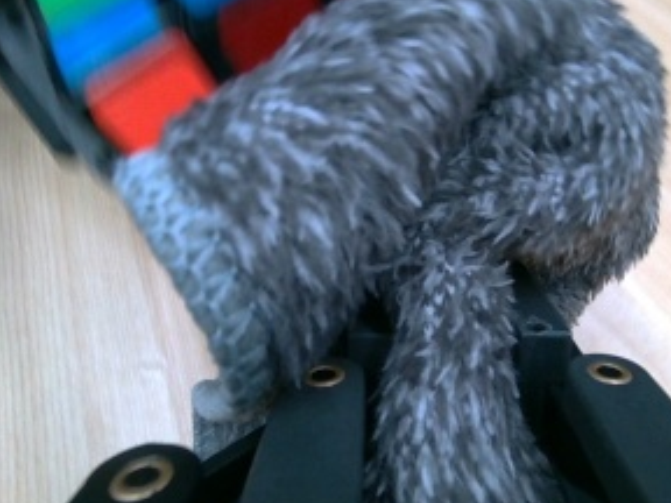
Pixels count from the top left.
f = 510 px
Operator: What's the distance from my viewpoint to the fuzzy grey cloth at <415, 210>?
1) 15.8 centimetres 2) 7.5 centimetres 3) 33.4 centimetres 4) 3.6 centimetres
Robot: 2
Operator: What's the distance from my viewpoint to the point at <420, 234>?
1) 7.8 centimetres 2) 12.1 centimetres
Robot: 1
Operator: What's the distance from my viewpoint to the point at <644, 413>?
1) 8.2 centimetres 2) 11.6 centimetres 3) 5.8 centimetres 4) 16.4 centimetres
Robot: 3
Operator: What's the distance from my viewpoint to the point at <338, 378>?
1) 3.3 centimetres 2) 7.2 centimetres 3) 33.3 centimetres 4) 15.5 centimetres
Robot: 2
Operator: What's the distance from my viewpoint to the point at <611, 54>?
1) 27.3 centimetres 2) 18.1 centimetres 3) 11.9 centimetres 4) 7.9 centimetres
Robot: 4
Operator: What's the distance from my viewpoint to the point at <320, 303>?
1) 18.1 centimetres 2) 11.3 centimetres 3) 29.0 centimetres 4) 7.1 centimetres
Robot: 4
